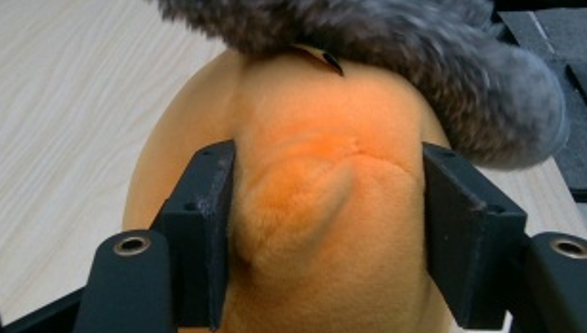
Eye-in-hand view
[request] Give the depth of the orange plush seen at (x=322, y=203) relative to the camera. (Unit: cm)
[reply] 7.5 cm.
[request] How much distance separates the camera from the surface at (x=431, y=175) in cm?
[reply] 8.4 cm.
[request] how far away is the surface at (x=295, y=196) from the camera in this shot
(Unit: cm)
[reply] 7.4 cm.
